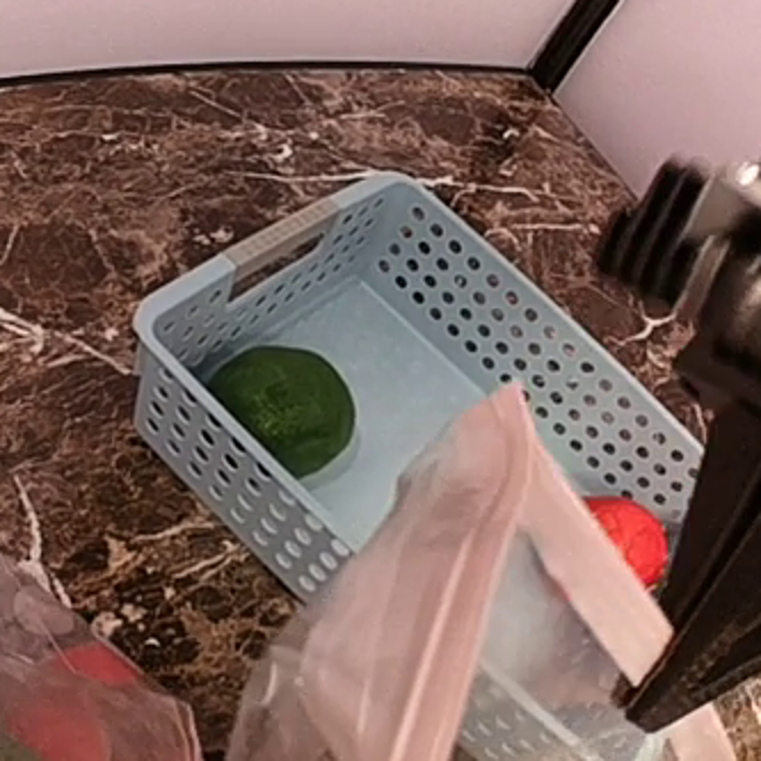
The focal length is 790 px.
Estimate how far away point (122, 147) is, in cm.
48.7
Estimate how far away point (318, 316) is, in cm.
47.2
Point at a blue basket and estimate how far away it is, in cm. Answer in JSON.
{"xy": [423, 318], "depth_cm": 48.9}
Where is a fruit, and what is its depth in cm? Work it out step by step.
Pixel: (286, 394)
Endpoints: (243, 352), (342, 450)
Size in pixels = sqrt((342 - 243)^2 + (450 - 352)^2) = 139 px
Real size: about 6.7 cm
Distance from the camera = focal length * real size / size in pixels = 790 * 6.7 / 139 = 38.1 cm
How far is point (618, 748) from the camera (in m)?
0.195
